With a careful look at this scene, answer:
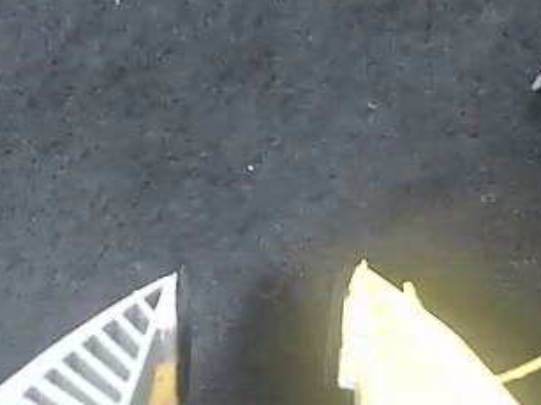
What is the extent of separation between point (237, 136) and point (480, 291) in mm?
48

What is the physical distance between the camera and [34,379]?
0.101 m

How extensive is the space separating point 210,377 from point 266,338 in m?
0.012

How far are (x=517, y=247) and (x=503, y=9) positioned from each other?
0.040 metres

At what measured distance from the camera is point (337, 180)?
13.5 centimetres

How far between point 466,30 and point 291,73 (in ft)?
0.099

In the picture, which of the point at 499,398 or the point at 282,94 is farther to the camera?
the point at 282,94

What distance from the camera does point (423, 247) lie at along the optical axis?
0.133 m

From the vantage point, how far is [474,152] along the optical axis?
133 millimetres

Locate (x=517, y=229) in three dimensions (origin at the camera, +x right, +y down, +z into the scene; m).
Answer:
(0.040, 0.004, 0.131)

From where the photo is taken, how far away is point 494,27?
0.134 meters

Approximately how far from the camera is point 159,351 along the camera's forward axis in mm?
110

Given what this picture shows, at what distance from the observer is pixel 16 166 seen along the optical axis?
0.143 meters

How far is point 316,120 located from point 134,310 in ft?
0.148

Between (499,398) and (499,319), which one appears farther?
(499,319)

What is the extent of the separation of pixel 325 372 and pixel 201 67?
56mm

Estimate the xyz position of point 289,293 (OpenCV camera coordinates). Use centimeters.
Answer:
(0.3, 1.5, 13.5)

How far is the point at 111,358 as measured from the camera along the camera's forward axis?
0.349 ft

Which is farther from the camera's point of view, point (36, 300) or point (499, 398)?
point (36, 300)

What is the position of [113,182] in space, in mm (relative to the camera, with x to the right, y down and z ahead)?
(-28, -4, 141)

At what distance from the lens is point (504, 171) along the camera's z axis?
13.2 centimetres
